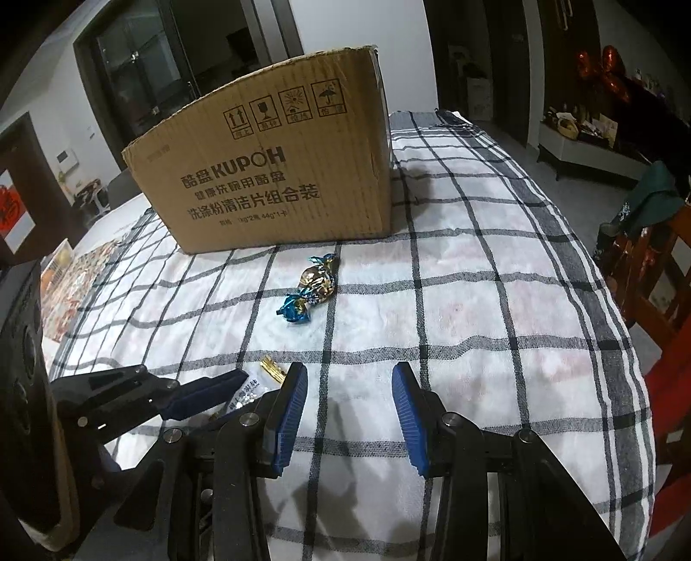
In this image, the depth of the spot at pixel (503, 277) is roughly 16.5 cm.
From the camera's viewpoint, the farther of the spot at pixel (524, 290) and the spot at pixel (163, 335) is the spot at pixel (163, 335).
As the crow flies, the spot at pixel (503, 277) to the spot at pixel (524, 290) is 1.9 cm.
